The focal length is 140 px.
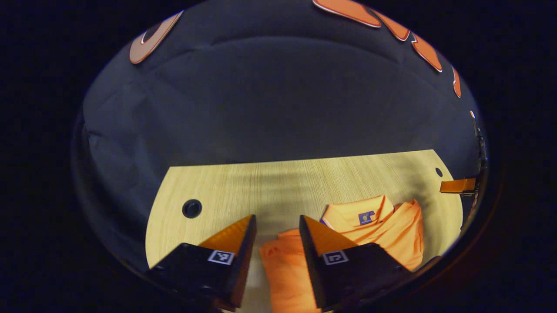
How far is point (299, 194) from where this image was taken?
0.307 meters

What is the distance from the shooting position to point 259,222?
0.848 ft

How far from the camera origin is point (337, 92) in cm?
22.8

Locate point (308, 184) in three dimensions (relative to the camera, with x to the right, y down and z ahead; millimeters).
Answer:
(72, 70, 330)

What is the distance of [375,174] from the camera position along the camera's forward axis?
33.8cm

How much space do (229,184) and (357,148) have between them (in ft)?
1.254

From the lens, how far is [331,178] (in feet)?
1.123

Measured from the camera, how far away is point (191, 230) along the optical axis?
0.755ft

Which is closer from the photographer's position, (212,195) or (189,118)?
(189,118)

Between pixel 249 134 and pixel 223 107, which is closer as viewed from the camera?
pixel 223 107

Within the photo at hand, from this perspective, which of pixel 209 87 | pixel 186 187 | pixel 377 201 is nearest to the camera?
pixel 209 87

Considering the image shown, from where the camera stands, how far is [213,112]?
0.251 metres

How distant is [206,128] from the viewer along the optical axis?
278mm

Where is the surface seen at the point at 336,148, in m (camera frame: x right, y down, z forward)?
(0.160, -0.036, 0.362)

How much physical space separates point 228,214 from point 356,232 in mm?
282

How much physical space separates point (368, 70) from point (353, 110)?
0.390 feet

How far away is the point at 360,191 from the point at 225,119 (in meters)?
0.372

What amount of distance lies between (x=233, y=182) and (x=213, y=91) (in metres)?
0.249

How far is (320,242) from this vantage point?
0.303 ft

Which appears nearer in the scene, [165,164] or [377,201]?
[377,201]

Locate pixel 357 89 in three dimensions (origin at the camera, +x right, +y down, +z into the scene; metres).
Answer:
(0.162, -0.165, 0.220)

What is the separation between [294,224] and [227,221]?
0.466 feet

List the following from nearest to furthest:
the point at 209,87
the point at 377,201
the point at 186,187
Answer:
the point at 209,87, the point at 377,201, the point at 186,187
